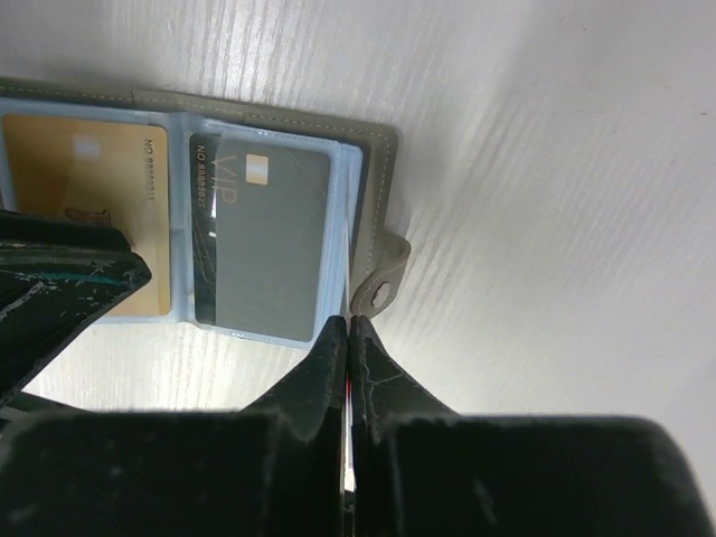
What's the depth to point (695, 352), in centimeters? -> It's 20.8 centimeters away.
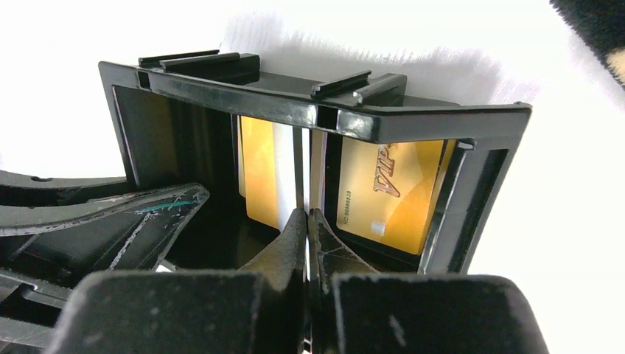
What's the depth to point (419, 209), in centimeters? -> It's 15.6 centimeters away.
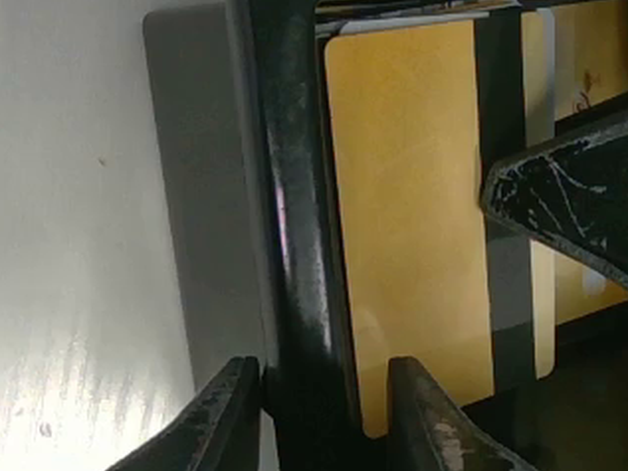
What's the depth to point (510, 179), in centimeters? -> It's 17.5 centimeters away.
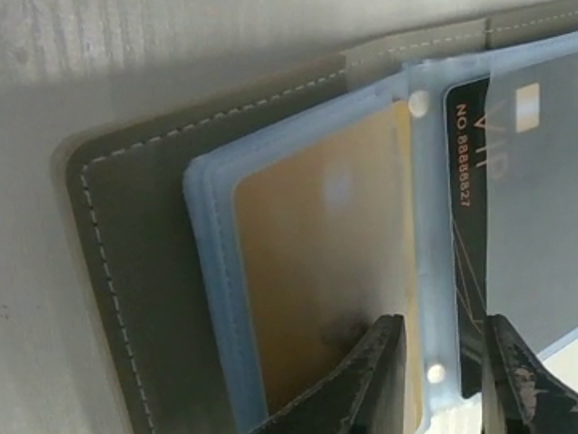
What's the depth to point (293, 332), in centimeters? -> It's 12.6 centimeters away.
